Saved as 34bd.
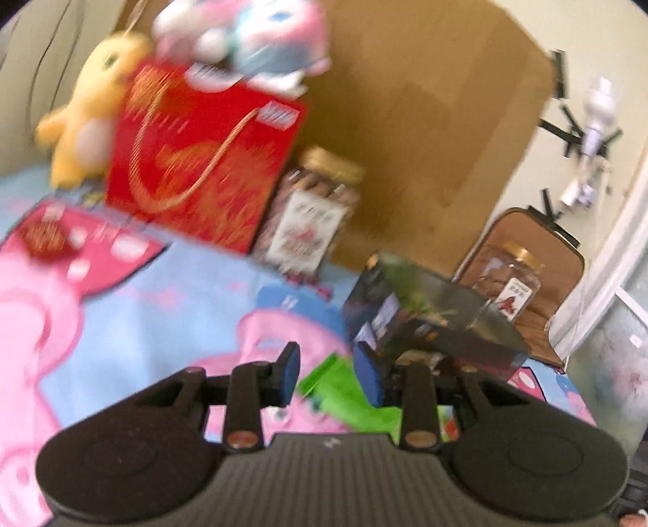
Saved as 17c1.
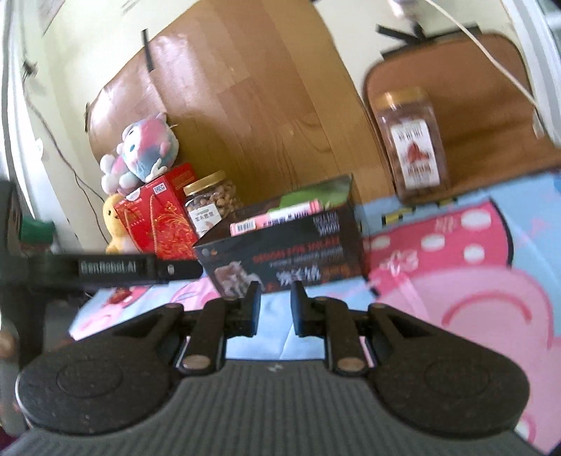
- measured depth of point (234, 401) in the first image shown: 73 mm
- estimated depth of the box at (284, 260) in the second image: 280 mm
